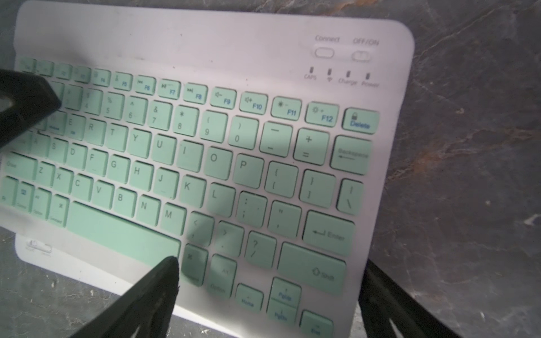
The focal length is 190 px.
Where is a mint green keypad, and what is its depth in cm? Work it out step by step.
Position in the image: (215, 120)
Opposite edges: (210, 140), (216, 112)
Span in pixels = √((216 − 210)² + (140 − 112)²) = 29 px
Real span ≈ 1.5 cm
Distance from the camera = focal length × real span / span in pixels = 190 × 1.5 / 29 = 9.8 cm
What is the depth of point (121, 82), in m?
0.116
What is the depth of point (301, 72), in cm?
9.4
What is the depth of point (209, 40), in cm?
10.5
